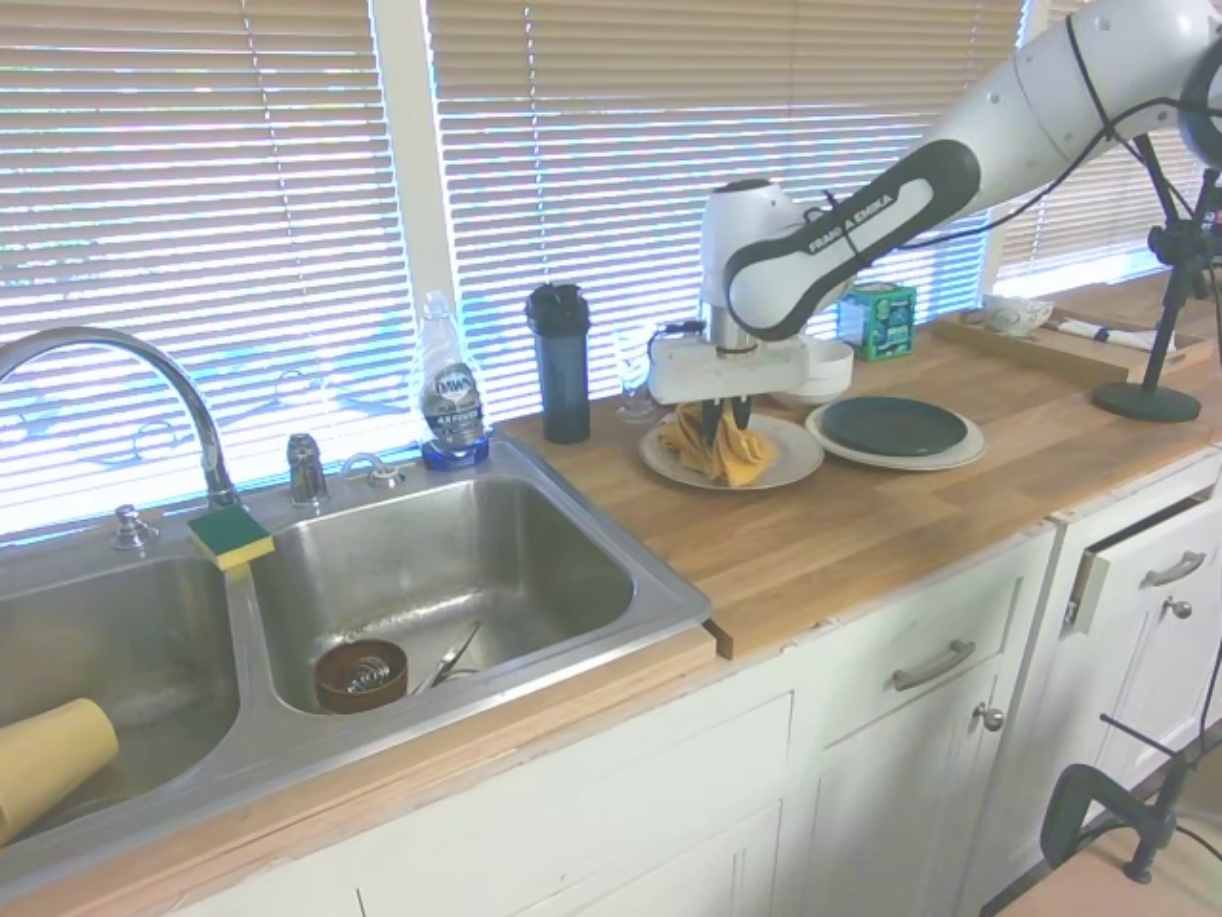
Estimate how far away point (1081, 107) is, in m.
0.581
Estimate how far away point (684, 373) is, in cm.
92.2
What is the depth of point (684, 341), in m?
0.908
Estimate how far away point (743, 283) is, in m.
0.742
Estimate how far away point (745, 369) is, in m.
0.936
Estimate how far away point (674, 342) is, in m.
0.903
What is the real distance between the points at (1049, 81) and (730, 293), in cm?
30.6
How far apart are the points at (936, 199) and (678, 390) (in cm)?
37.6
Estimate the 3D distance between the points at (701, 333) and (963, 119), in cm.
35.5
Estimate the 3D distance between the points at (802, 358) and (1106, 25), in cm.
44.5
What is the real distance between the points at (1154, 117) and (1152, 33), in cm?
6.2
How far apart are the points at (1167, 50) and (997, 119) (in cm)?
11.3
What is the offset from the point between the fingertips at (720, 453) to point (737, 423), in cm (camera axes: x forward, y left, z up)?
-3.3, -1.7, 3.9
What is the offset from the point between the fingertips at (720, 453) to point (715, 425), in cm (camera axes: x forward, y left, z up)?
-3.9, 1.3, 3.7
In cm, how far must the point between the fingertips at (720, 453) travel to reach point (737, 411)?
7.0
